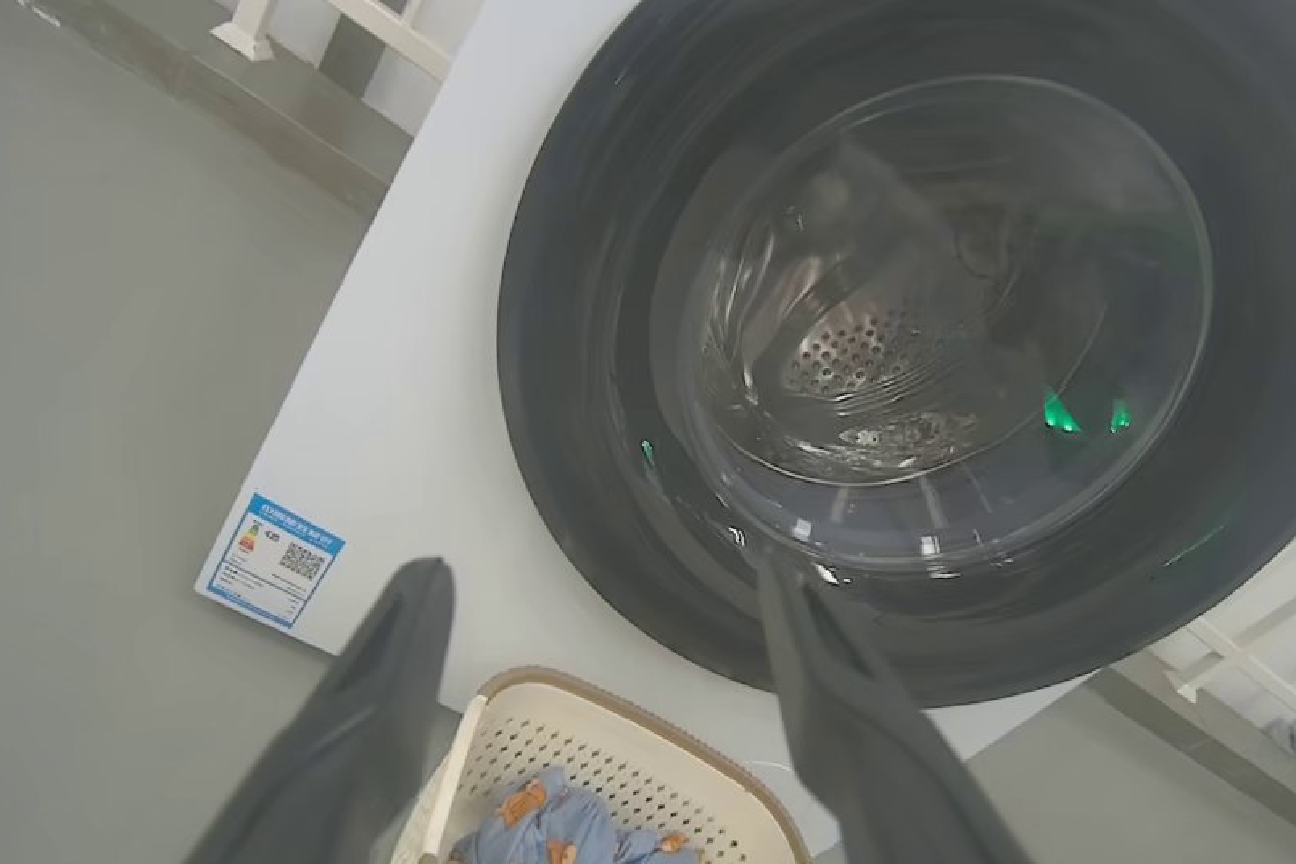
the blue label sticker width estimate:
2.6 in.
